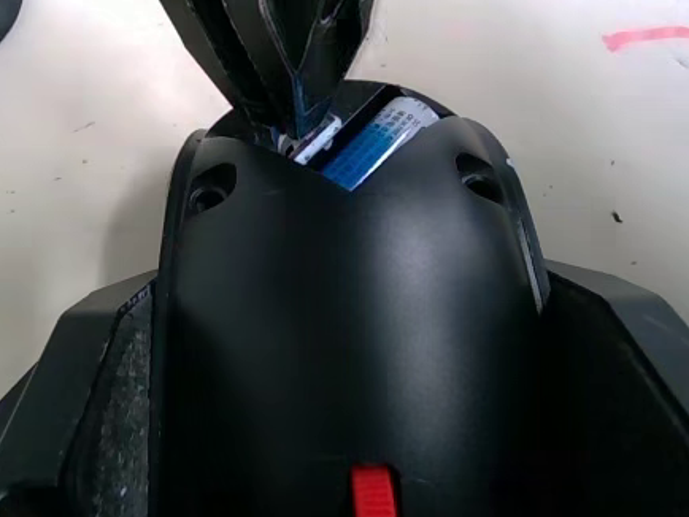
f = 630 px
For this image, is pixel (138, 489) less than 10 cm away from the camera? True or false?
True.

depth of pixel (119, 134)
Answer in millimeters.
About 131 mm from the camera.

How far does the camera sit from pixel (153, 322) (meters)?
Pixel (153, 322) sits about 0.084 m away.

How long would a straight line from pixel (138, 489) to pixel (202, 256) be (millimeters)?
Somewhere around 32 mm.

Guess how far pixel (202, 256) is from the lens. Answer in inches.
Its depth is about 3.5 in.

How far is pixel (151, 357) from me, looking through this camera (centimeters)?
Looks like 8.2 cm.

